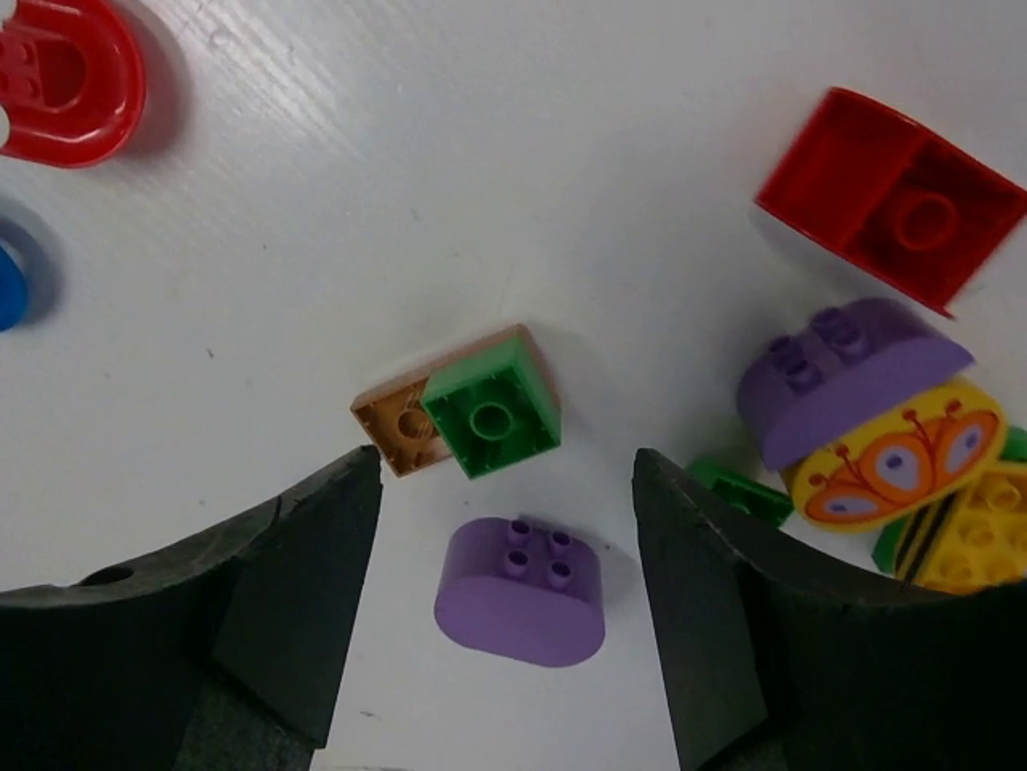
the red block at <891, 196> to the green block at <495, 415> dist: 119mm
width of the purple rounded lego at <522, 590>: 60mm
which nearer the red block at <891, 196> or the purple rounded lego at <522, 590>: the red block
